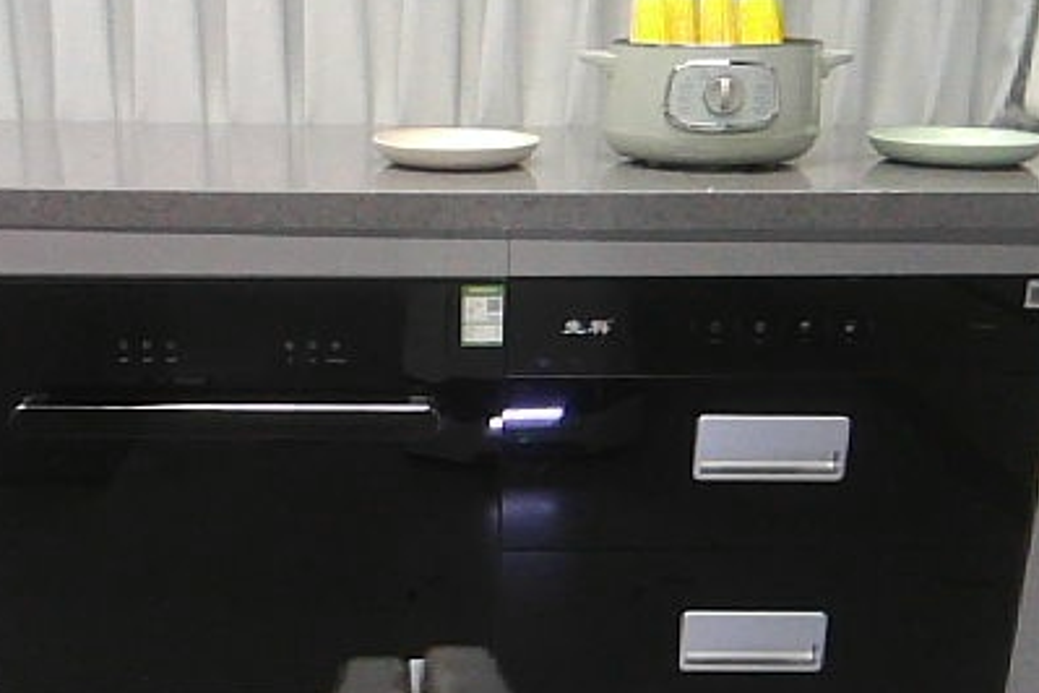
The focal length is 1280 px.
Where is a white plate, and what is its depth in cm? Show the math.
Location: (415, 147)
Edge pixels: (378, 149), (532, 149)
Span in the image = 532 - 378 = 154 px
Actual span ≈ 17.1 cm
Depth = focal length · actual span / span in the image = 1280 · 17.1 / 154 = 142.1 cm
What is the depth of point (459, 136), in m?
1.56
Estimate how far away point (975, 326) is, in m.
1.35
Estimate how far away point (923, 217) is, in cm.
130.0
